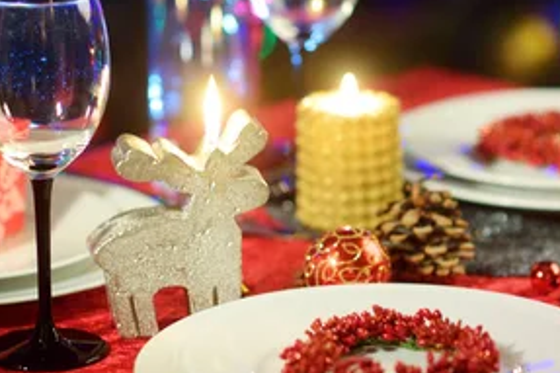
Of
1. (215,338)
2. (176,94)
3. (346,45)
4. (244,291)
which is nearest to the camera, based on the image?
(215,338)

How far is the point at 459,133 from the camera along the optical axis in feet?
5.99

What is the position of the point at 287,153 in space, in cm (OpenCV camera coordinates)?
(1, -4, 186)

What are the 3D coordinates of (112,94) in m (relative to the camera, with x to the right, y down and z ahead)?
(-0.46, -0.25, 4.30)

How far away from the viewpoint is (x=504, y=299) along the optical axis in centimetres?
127

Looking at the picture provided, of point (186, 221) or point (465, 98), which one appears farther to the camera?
point (465, 98)

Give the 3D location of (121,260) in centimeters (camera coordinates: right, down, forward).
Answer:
(-13, 6, 130)

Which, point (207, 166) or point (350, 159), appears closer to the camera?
point (207, 166)

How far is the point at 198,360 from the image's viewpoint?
1150 mm

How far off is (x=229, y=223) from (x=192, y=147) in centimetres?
59

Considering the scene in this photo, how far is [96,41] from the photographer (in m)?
1.23

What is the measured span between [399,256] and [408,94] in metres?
0.71

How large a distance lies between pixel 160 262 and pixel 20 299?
143 mm

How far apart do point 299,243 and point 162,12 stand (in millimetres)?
431

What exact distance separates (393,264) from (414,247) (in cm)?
3

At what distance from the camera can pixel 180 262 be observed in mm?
1322

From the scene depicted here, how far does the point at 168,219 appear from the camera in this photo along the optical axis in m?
1.32

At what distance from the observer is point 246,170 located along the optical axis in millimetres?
1333

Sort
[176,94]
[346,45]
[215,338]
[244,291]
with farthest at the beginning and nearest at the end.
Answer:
[346,45] > [176,94] > [244,291] > [215,338]

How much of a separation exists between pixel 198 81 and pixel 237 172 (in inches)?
24.1

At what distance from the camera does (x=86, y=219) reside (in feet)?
5.06

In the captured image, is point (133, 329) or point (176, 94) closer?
point (133, 329)

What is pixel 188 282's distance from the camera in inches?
52.2
